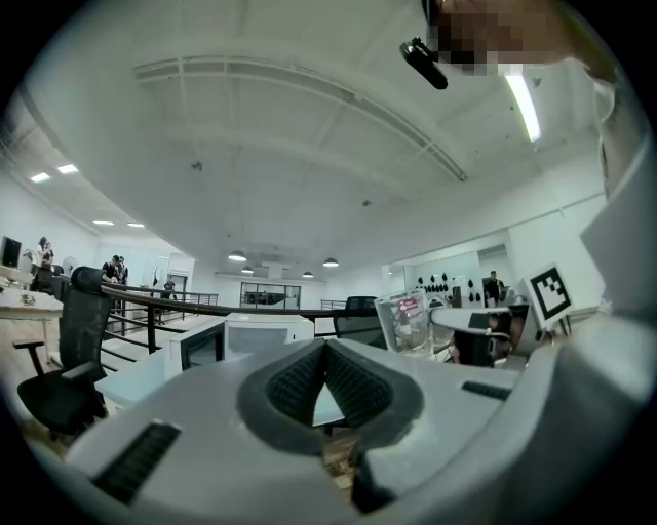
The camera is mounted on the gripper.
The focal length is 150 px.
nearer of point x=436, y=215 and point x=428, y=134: point x=428, y=134
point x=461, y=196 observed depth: 8.3 ft
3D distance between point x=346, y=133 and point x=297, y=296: 19.7 ft
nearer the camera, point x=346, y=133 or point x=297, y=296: point x=346, y=133
